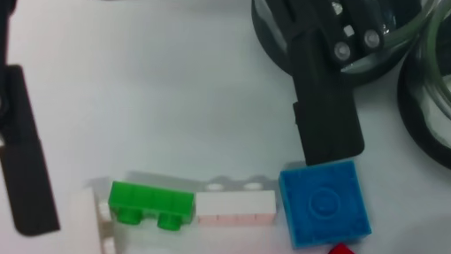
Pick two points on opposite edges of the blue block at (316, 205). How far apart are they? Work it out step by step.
Real span ≈ 3.2 cm
Endpoints: (286, 212), (361, 197)
Apparent span = sqrt((361 - 286)^2 + (212 - 197)^2) = 76 px
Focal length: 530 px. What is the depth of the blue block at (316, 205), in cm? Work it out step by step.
Depth = focal length * real span / apparent span = 530 * 3.2 / 76 = 22.3 cm
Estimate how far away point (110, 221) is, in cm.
21.1
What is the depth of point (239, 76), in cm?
24.6
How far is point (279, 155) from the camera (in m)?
0.234
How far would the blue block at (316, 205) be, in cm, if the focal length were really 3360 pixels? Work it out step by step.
Depth = focal length * real span / apparent span = 3360 * 3.2 / 76 = 141.5 cm
